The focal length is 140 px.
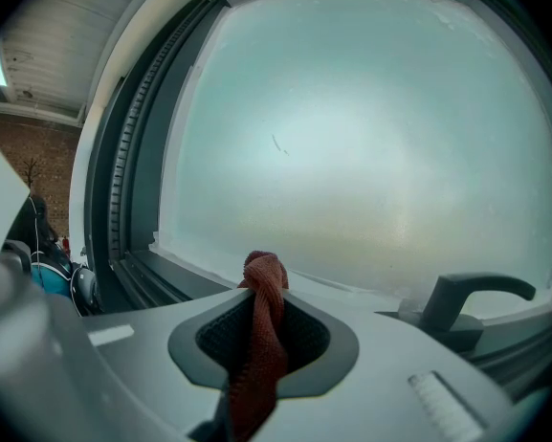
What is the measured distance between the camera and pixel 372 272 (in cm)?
10.9

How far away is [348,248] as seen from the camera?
0.384 ft

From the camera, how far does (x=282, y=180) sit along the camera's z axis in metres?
0.137

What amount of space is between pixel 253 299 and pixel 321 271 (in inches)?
2.64

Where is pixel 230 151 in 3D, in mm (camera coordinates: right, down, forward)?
(-55, -84, 160)

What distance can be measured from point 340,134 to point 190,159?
7.84 inches

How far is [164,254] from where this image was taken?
0.205 m

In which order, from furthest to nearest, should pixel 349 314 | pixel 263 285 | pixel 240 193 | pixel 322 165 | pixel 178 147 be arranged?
1. pixel 178 147
2. pixel 240 193
3. pixel 322 165
4. pixel 263 285
5. pixel 349 314

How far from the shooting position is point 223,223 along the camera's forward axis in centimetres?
16.5

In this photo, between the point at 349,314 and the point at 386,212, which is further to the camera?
the point at 386,212

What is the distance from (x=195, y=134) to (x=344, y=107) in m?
0.204

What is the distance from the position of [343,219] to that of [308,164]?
0.059 metres

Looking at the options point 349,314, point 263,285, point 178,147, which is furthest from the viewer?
point 178,147

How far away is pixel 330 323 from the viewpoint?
0.060 meters

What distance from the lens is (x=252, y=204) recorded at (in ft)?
0.492

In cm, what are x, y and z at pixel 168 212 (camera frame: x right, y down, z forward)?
(-18.0, -1.4, 20.8)

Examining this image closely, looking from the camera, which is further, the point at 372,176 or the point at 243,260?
the point at 243,260

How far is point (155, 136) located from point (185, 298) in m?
0.269

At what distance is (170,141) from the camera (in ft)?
0.680

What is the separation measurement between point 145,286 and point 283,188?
0.197 m

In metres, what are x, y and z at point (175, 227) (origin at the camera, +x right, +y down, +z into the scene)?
(-0.161, 0.010, 0.202)

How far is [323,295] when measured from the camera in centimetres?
12.4

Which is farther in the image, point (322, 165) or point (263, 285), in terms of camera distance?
point (322, 165)
